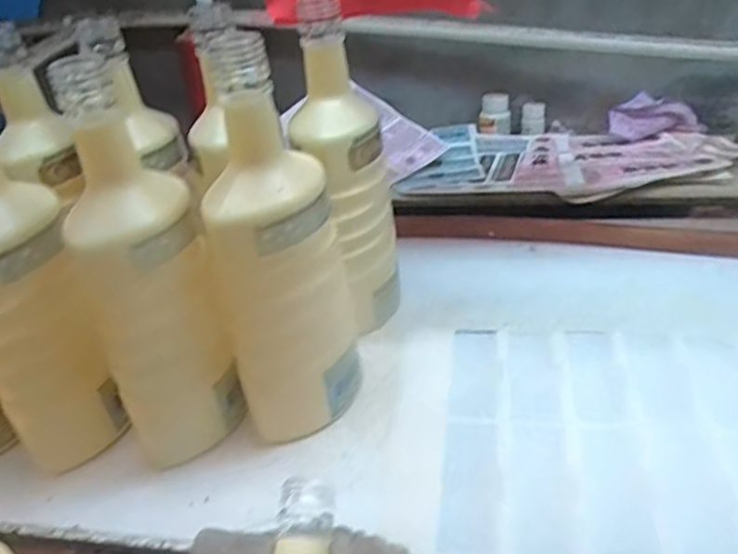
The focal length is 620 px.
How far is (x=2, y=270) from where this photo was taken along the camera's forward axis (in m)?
0.353

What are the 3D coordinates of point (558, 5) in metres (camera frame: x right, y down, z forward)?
(0.229, -0.329, 0.746)

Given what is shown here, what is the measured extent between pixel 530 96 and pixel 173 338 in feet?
1.967

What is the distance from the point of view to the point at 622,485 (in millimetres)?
365

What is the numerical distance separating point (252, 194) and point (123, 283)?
0.089 m

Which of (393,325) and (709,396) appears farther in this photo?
(393,325)

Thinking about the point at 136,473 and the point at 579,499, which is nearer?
the point at 579,499

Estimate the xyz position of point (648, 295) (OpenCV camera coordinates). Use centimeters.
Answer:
(23.1, 1.5, 51.0)

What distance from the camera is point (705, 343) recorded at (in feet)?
1.486

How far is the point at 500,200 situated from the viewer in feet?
2.134

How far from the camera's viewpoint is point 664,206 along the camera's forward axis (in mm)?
624

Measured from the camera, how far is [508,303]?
0.523 meters

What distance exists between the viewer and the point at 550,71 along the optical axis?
0.784 meters

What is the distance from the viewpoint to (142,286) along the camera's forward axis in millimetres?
354

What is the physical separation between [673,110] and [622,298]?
362 mm

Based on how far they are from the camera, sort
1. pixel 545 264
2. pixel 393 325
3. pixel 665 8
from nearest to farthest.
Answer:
1. pixel 393 325
2. pixel 545 264
3. pixel 665 8

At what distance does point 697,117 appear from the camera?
75.4 cm

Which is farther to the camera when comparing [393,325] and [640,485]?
[393,325]

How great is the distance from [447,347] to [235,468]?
18.5 cm

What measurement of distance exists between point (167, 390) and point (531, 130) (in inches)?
23.60

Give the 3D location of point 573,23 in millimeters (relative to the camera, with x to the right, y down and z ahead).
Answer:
(250, -309, 754)

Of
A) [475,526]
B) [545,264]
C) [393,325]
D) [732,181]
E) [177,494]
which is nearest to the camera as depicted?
[475,526]

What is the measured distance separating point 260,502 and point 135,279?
0.517 feet
